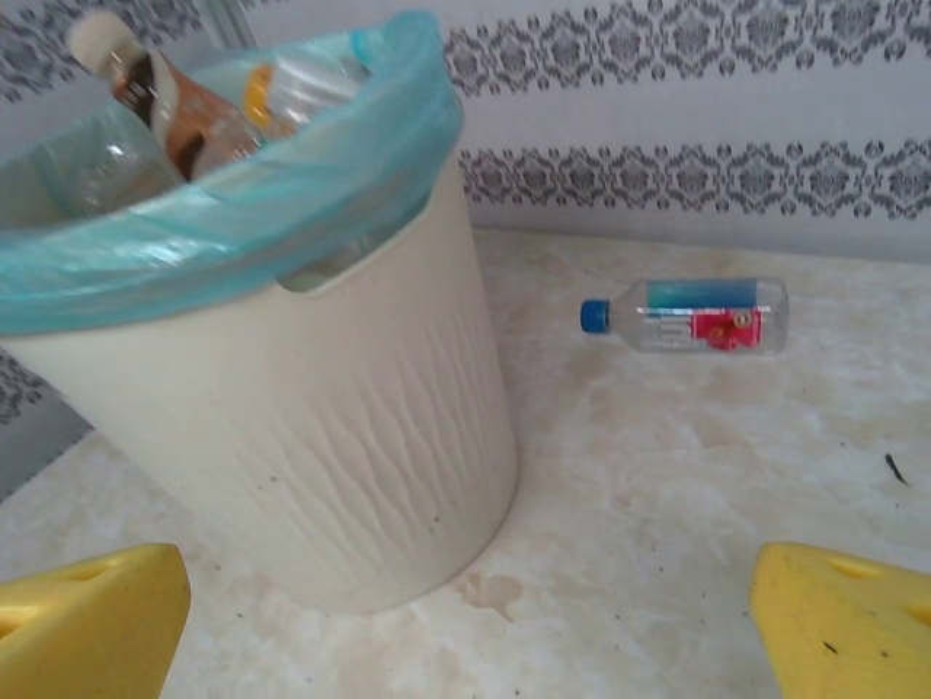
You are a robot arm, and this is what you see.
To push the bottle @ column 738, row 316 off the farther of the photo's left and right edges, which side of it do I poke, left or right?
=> right
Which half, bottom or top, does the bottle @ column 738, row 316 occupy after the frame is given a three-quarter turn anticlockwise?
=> bottom
